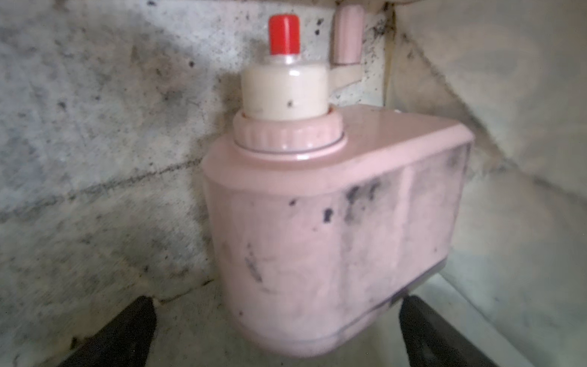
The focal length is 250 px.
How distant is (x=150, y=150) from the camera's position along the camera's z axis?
0.291 feet

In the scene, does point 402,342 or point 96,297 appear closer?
point 96,297

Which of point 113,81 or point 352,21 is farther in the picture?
point 352,21

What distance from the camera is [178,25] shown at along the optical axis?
0.078 metres

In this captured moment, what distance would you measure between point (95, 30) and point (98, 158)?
0.038 metres

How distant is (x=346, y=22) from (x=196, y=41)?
0.191 feet

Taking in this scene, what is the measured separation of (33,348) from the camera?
0.091 metres

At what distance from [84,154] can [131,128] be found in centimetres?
1.7

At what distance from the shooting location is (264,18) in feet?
0.293

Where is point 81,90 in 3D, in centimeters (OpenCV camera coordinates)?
(-6.6, -2.7, 7.3)

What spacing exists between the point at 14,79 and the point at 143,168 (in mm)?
41

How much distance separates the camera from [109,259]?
95mm

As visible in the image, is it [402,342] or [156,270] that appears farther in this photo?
[402,342]

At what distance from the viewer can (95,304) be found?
3.82 inches

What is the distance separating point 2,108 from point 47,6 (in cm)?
3.0

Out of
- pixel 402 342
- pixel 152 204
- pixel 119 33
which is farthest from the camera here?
pixel 402 342

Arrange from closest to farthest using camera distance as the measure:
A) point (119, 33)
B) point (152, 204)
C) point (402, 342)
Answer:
point (119, 33) < point (152, 204) < point (402, 342)

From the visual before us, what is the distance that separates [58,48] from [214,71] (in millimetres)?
45

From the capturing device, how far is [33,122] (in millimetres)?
70

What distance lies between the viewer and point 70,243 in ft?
0.286

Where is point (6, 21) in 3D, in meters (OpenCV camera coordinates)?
(-0.077, -0.040, 0.060)

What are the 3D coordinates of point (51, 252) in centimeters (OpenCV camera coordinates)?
(-8.6, 2.3, 8.5)

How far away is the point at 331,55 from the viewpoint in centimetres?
10.6
